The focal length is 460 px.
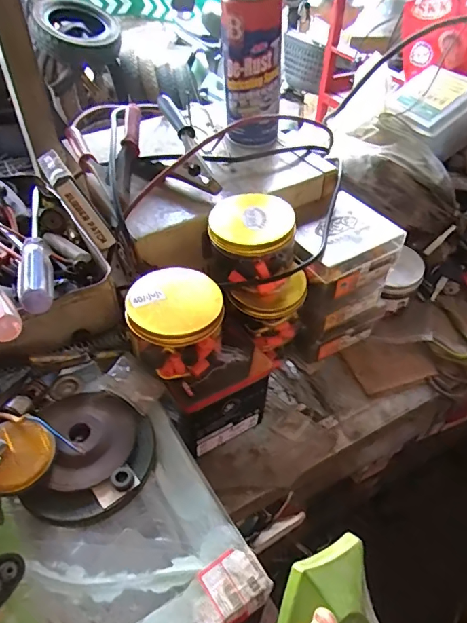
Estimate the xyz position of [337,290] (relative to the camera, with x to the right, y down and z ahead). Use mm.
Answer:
(110, -22, 486)

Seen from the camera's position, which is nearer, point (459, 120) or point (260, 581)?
point (260, 581)

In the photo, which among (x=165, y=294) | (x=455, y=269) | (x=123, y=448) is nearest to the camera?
(x=123, y=448)

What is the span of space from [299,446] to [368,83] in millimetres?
554

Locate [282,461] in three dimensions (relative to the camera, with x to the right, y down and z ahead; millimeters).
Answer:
(50, 154, 472)

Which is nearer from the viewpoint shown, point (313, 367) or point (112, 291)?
point (112, 291)

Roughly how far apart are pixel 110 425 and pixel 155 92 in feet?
7.460

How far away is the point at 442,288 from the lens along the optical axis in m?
0.638

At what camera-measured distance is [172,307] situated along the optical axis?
387 millimetres

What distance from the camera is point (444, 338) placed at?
0.560m

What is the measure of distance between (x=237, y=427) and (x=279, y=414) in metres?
0.060

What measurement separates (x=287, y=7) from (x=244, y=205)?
2380 millimetres

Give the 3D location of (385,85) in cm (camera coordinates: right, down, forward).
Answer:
(23.1, -34.4, 70.1)

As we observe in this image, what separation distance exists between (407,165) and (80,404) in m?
0.515

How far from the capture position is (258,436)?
19.47 inches

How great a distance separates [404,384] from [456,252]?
0.249 m

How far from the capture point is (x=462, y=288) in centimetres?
63.9

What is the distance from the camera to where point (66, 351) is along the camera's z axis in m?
0.428

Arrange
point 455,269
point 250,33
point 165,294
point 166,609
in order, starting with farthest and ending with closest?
1. point 455,269
2. point 250,33
3. point 165,294
4. point 166,609

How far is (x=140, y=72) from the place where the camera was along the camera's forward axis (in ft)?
7.622

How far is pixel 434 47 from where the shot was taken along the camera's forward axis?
0.797 m

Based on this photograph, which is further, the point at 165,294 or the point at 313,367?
the point at 313,367

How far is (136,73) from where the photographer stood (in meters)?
2.353
